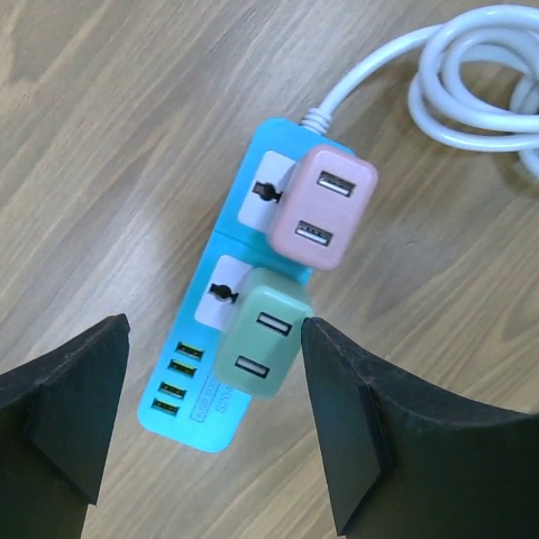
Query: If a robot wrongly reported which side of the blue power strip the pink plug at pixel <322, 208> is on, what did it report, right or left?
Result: left
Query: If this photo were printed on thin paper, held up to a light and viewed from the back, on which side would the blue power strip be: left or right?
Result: right
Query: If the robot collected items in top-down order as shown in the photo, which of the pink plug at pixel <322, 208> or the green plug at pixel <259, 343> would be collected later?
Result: the green plug
